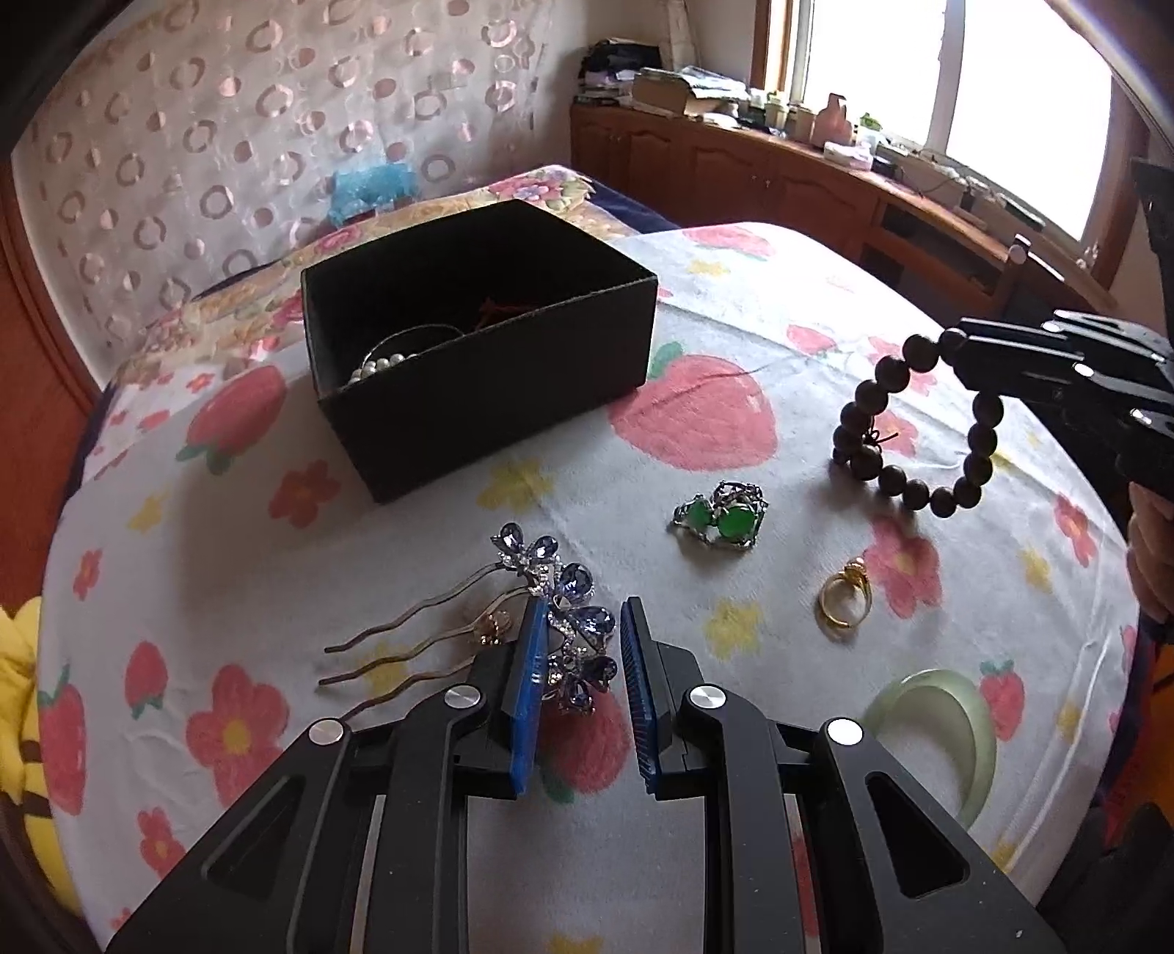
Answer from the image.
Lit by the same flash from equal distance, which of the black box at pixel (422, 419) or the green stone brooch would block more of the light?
the black box

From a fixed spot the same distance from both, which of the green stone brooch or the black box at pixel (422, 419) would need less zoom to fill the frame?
the black box

